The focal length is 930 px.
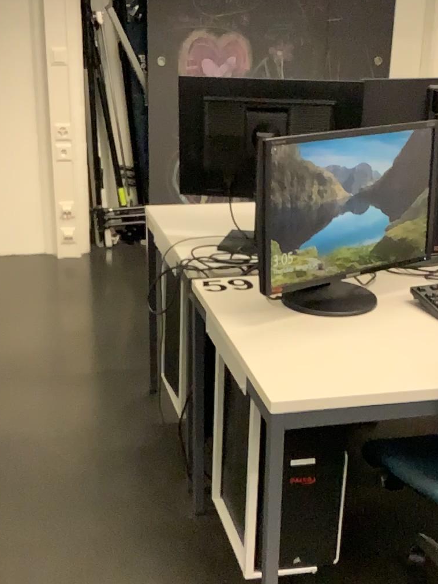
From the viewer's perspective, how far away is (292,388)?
74.1 inches

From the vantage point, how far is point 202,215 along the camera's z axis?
3.09 m

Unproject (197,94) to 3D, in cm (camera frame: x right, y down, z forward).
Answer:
(-6, -59, 282)

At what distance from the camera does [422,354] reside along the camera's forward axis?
2.05 metres

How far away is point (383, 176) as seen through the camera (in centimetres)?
231

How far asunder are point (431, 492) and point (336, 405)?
362mm

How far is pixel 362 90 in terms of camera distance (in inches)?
107

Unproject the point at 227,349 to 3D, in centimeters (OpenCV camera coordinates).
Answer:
(2, 13, 209)

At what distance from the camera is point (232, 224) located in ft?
10.1

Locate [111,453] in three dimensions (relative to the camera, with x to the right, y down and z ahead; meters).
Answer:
(-0.36, 0.54, 3.08)

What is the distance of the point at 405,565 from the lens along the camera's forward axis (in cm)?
251

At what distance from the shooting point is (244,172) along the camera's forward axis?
112 inches

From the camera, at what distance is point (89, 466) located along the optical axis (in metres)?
2.99
